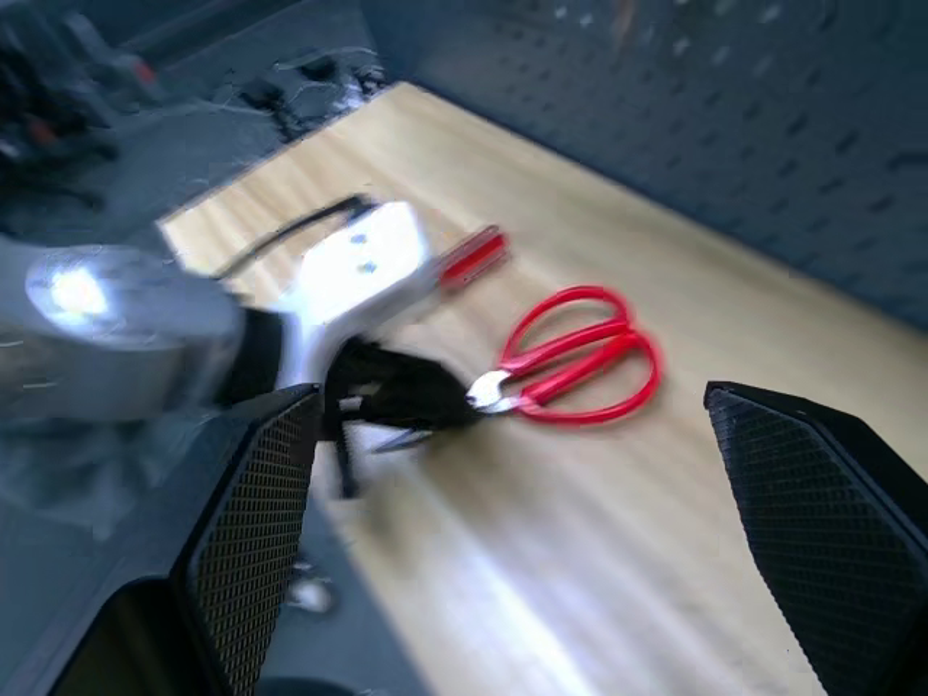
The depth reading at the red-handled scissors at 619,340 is 12 inches.
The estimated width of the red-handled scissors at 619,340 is 3 inches.
